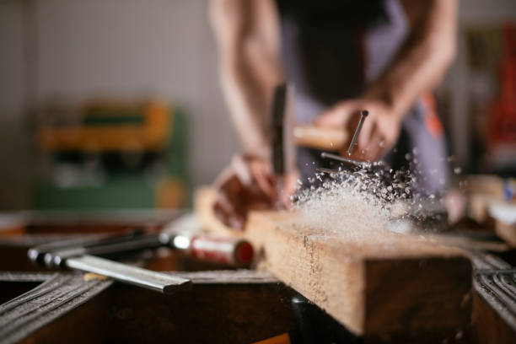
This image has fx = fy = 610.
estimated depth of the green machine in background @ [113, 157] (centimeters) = 308.8
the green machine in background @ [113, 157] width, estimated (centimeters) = 70.2
